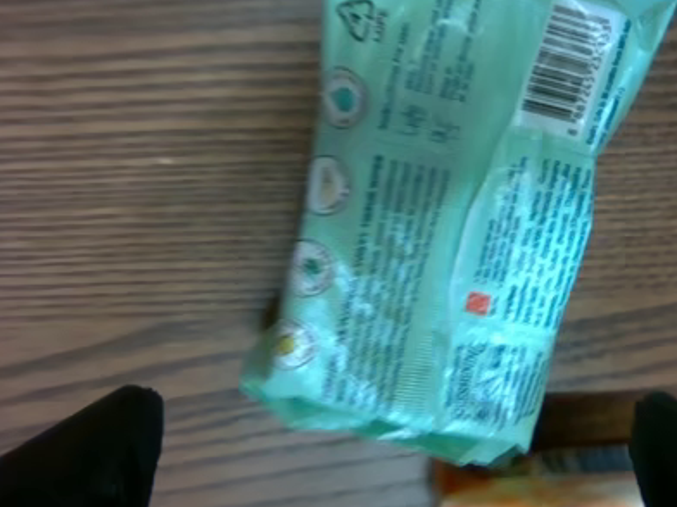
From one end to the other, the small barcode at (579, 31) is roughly 24 millimetres.
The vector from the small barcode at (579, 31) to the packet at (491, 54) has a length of 20 millimetres.
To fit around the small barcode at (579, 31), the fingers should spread 14 millimetres.
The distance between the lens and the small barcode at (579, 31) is 122 millimetres.
